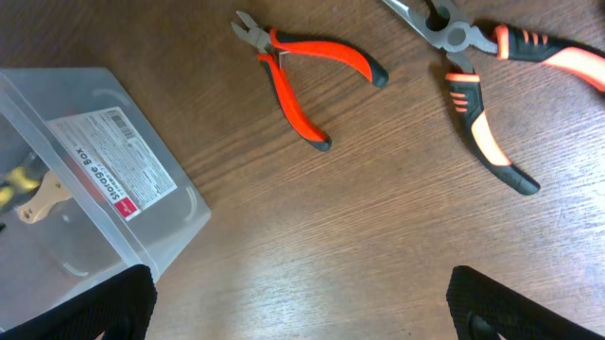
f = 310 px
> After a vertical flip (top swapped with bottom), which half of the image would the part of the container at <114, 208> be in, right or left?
left
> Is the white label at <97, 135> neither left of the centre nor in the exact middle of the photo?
no
